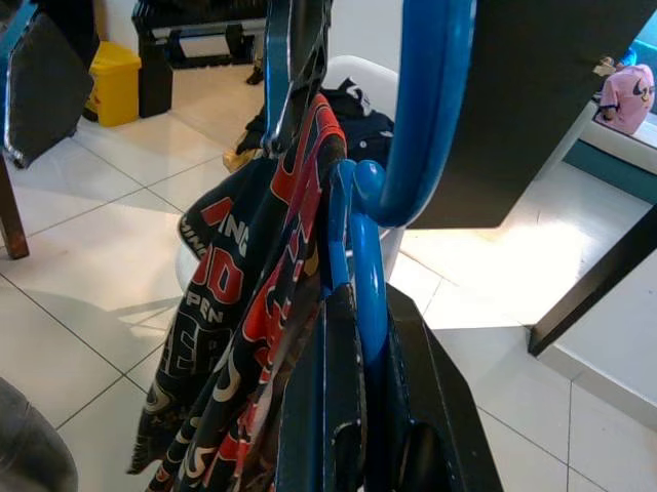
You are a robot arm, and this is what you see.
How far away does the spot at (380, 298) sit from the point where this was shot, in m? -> The depth is 0.080 m.
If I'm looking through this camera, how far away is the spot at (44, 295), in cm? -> Depth: 108.0 cm.
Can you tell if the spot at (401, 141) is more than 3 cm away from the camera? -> Yes
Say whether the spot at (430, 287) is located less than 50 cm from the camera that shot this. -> No
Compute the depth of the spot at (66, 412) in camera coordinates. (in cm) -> 89.0 cm or so.
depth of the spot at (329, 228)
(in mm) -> I'd say 133 mm.
